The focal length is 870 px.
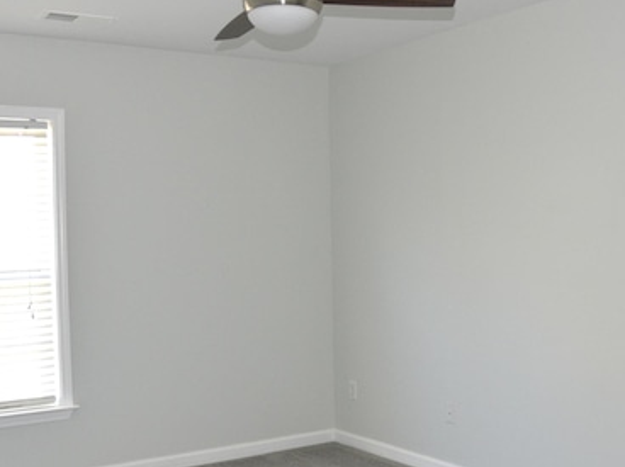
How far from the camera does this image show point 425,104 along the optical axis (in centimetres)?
523

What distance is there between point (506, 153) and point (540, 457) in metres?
1.62

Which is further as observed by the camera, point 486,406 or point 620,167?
point 486,406

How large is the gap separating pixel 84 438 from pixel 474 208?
2.65 meters

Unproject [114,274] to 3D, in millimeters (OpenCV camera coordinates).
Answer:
(-1179, 246, 5270)

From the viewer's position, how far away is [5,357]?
4.96 m

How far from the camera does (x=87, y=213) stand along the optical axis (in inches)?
205

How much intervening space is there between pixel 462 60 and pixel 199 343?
2369 millimetres

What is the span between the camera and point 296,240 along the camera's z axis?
19.5 ft

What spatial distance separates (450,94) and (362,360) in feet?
6.14

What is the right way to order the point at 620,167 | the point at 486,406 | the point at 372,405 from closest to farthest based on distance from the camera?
1. the point at 620,167
2. the point at 486,406
3. the point at 372,405

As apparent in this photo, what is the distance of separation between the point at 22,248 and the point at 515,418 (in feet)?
9.54

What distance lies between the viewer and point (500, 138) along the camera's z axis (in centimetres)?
472

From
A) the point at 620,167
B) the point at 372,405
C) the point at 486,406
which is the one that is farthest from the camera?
the point at 372,405

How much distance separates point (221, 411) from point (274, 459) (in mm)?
459

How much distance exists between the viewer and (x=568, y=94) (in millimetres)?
4314

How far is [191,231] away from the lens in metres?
5.53

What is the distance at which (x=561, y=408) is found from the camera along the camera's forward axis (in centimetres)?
435

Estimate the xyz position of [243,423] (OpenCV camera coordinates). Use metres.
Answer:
(-0.45, 1.25, 5.70)

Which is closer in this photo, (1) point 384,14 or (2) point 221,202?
(1) point 384,14

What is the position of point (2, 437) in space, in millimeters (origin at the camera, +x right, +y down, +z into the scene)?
(-1736, 1145, 4930)

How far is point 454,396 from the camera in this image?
16.5 ft
